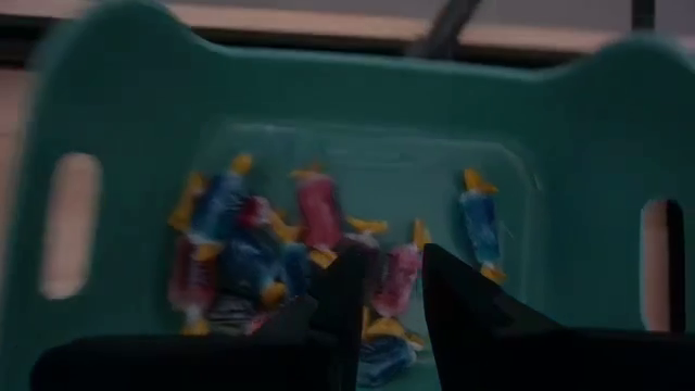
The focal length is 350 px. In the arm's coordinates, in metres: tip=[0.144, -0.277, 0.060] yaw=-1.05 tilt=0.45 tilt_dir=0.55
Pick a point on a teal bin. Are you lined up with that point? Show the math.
Teal bin: at (158, 101)
Going straight down, the gripper lands at: (374, 247)
Gap right in the picture ≈ -0.087 m
Gap up in the picture ≈ 0.058 m
Picture right, in the arm's axes = (cos(yaw), sin(yaw)) = (cos(-1.05), sin(-1.05)) = (0.498, -0.867)
Picture up, in the arm's axes = (-sin(yaw), cos(yaw)) = (0.867, 0.498)
Move = gap right × picture right + gap up × picture up = -0.087 × (0.498, -0.867) + 0.058 × (0.867, 0.498) = (0.007, 0.104) m
New position = tip + move = (0.144, -0.277) + (0.007, 0.104) = (0.151, -0.173) m
Length of the move = √(0.007² + 0.104²) = 0.104 m
Lined up (within 0.02 m)? 0.104 ≥ 0.02, so no
